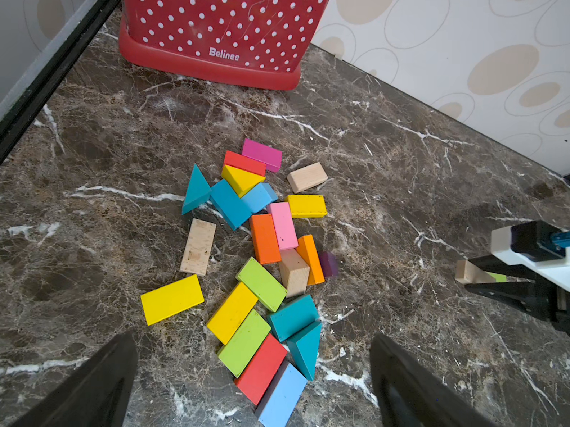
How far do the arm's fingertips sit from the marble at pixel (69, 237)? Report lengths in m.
approximately 0.258 m
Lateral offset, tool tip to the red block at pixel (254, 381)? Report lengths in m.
right by 0.005 m
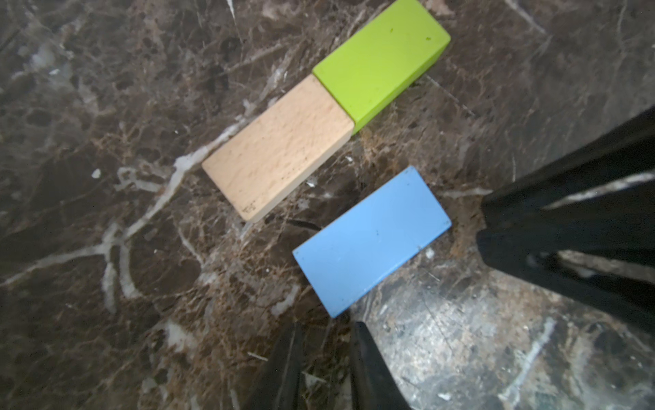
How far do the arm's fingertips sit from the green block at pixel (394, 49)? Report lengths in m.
approximately 0.120 m
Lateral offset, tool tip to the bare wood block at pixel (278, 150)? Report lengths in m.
left by 0.019 m
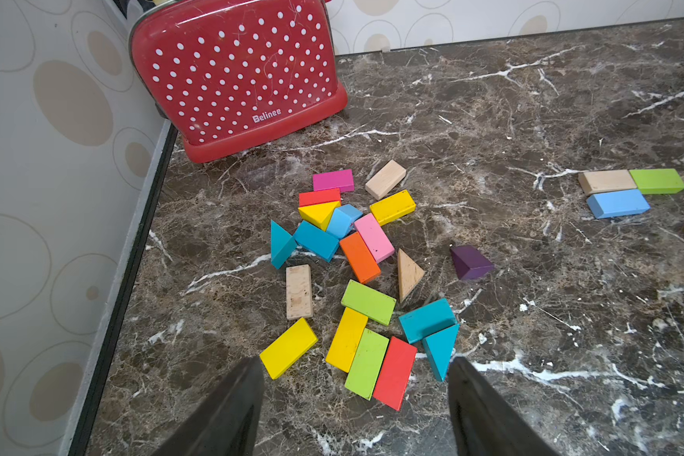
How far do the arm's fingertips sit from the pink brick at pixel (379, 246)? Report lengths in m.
approximately 0.250 m
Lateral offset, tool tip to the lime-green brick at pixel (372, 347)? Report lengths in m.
right by 0.023 m
